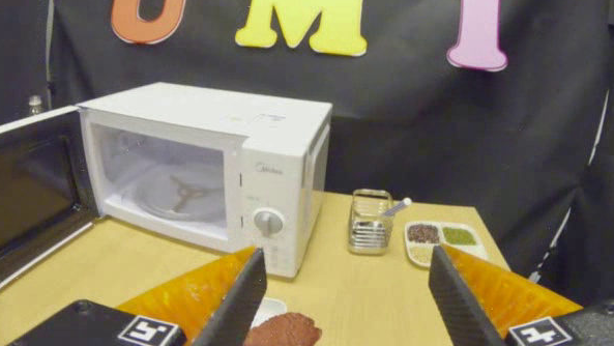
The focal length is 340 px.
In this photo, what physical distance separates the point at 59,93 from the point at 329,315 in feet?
3.530

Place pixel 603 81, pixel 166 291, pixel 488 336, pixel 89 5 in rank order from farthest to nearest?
pixel 89 5 → pixel 603 81 → pixel 166 291 → pixel 488 336

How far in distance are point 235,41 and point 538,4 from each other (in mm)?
867

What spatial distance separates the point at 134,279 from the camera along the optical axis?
1.528ft

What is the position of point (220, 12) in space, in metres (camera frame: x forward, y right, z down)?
(0.808, -0.259, -0.497)

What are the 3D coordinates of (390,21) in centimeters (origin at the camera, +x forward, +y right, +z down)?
(74.4, 21.2, -43.8)

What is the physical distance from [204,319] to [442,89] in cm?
83.1

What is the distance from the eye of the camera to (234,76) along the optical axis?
886 millimetres

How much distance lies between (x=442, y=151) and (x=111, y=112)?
791 mm

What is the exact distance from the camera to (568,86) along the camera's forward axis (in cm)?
66.0

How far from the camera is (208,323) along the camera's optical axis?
3.78 inches

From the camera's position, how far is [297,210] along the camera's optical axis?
1.487 ft

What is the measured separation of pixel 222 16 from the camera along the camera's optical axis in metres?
0.812

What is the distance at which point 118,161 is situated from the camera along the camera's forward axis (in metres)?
0.615

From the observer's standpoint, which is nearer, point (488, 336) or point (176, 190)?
point (488, 336)

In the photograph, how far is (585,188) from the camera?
2.288 ft

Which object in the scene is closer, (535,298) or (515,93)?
(535,298)

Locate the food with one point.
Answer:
(282, 334)
